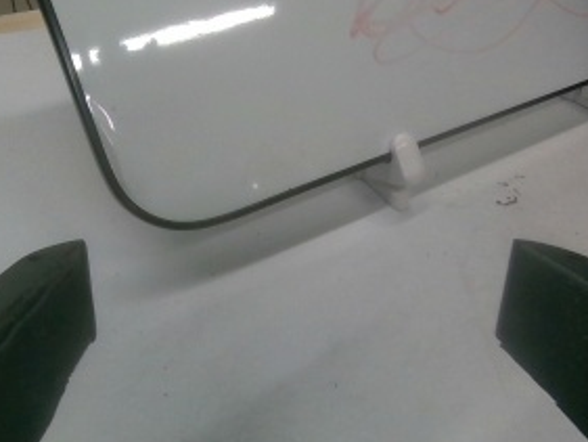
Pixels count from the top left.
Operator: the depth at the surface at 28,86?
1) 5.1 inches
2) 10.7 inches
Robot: 2
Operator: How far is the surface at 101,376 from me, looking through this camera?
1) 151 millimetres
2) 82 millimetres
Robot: 1
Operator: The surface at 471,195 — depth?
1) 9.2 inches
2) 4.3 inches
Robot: 1
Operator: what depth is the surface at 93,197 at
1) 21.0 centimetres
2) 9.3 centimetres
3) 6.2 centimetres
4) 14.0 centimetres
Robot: 1
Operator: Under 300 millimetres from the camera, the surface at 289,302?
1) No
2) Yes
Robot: 2
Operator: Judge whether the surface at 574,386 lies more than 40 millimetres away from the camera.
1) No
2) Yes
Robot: 2
